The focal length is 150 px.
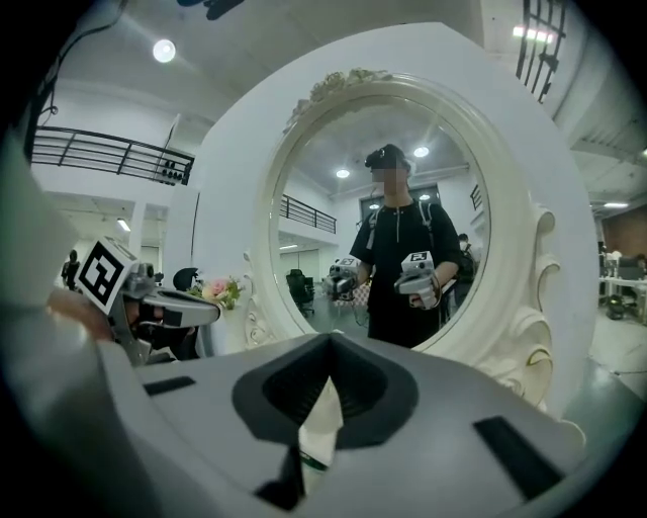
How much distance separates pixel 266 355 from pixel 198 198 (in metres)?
1.731

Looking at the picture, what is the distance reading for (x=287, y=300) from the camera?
35.5 cm

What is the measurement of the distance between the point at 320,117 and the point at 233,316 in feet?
2.133

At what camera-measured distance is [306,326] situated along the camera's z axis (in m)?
0.328

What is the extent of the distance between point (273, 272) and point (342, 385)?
327mm

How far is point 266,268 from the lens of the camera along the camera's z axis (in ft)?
1.215

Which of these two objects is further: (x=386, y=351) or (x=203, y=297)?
(x=203, y=297)

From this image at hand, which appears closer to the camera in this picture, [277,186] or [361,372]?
[361,372]

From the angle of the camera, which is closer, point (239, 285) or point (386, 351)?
point (386, 351)

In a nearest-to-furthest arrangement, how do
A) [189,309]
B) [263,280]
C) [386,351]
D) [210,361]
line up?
[210,361] < [386,351] < [189,309] < [263,280]

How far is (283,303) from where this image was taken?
0.349m

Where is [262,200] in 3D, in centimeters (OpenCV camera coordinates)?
(-17.8, -15.7, 39.0)

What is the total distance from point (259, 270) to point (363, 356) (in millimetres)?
352

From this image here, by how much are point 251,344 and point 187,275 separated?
821mm

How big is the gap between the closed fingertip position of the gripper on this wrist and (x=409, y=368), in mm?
68

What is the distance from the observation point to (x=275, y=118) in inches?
16.40

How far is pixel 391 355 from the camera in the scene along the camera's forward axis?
69 millimetres

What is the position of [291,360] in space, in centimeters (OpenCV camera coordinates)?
(-1.7, 5.1, 6.6)

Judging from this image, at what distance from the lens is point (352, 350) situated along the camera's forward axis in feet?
0.264

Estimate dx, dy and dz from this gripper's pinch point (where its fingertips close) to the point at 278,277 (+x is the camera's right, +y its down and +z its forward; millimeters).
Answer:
(-115, -2, 269)

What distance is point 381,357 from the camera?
68 mm

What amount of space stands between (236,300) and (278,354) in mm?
453

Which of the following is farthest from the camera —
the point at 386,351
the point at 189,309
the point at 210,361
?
the point at 189,309

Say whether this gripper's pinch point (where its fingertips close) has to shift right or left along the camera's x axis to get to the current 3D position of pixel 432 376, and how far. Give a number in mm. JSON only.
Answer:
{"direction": "right", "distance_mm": 50}

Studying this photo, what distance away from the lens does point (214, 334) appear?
28.30 inches

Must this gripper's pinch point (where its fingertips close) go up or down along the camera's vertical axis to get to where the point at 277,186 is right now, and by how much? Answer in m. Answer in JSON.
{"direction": "up", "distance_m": 0.252}

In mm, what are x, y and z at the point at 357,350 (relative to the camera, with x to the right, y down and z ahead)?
(18, 53, 79)
